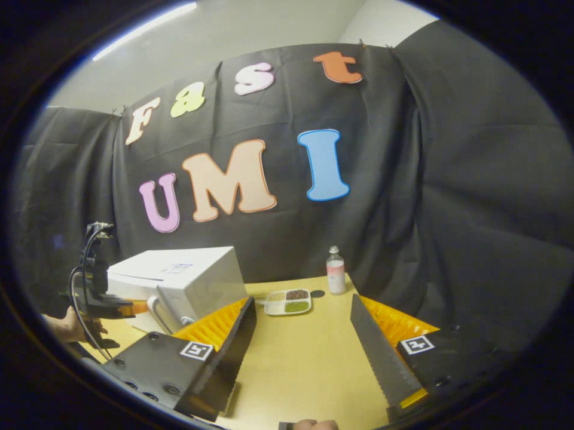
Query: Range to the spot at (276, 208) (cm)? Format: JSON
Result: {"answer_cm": 76.6}
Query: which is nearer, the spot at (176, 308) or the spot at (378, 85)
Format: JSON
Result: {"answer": "spot at (176, 308)"}
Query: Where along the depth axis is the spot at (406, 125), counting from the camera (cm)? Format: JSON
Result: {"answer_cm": 63.0}
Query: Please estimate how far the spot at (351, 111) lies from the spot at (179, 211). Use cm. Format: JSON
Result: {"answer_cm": 91.5}
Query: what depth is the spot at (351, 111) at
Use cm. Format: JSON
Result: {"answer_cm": 66.3}
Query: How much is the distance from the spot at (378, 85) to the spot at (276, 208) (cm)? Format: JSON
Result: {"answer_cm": 80.8}
